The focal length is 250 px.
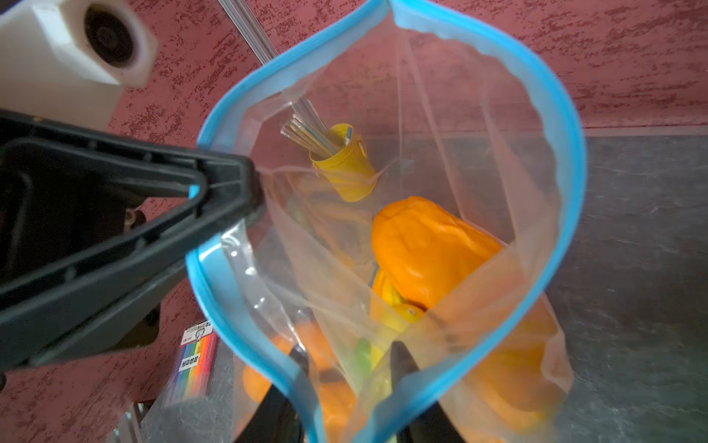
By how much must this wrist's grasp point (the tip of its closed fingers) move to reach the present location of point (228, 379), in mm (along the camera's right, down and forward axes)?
(-209, 211, 334)

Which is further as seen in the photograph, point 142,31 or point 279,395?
point 142,31

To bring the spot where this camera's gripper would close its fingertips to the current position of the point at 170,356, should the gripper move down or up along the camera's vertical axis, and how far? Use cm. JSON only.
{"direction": "down", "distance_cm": 23.9}

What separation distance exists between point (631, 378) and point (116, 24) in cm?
43.0

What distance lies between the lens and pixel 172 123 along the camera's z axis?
1.581 ft

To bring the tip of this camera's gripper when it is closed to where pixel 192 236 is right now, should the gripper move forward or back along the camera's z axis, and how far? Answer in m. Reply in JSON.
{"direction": "back", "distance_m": 0.029}

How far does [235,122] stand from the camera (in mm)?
93

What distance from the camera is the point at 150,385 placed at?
1.745ft

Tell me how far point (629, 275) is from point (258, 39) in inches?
28.15

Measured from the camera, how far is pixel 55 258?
71 millimetres

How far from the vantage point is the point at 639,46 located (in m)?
0.284

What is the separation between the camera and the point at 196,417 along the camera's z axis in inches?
16.45

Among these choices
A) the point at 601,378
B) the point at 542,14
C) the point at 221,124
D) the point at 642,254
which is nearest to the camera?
the point at 221,124

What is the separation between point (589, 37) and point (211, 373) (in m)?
0.730

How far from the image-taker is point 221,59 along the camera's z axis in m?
0.526

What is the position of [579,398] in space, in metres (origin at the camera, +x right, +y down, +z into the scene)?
(0.214, 0.157, 0.230)

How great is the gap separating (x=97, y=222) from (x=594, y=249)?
418 millimetres

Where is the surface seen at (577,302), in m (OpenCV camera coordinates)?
(0.245, 0.086, 0.267)

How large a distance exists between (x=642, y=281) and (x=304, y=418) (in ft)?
1.178

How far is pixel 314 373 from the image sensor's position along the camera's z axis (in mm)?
117

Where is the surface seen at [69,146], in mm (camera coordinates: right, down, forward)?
(-79, -19, 70)

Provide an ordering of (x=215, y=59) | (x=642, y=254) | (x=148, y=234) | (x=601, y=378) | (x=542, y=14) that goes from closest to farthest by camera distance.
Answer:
(x=148, y=234), (x=601, y=378), (x=642, y=254), (x=542, y=14), (x=215, y=59)

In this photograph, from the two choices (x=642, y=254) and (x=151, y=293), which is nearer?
(x=151, y=293)

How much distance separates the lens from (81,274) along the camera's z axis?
6.2cm

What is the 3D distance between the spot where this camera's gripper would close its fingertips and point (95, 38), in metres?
0.160

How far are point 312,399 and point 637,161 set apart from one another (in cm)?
45.4

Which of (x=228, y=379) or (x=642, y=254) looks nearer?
(x=642, y=254)
